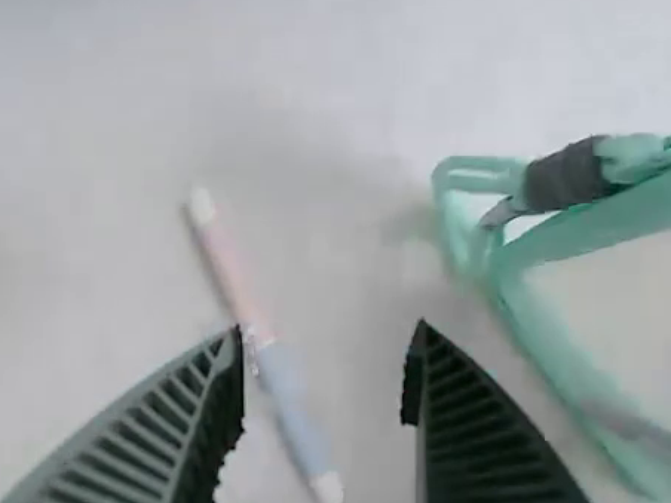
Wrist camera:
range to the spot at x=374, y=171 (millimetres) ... 304
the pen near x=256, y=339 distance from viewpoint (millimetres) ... 292
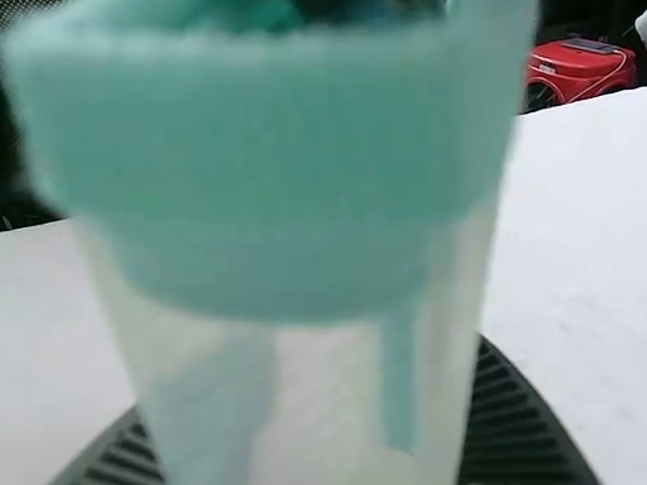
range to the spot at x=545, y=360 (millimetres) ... 278
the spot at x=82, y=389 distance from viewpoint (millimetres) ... 305
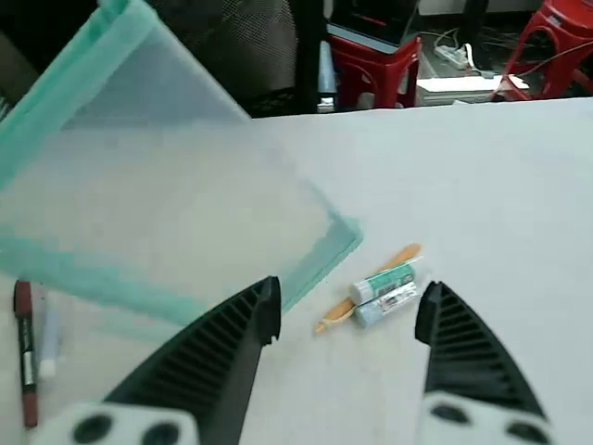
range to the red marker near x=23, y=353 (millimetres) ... 332
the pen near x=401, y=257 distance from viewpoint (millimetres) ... 397
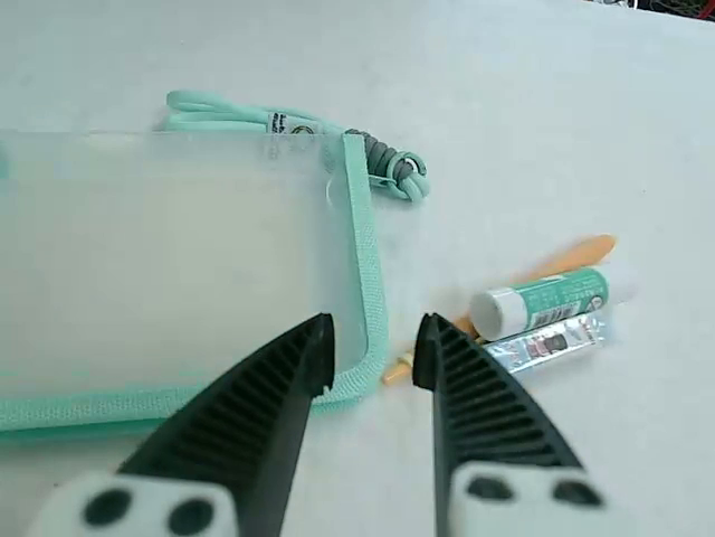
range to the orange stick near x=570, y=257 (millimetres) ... 251
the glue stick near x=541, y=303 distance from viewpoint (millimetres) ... 204
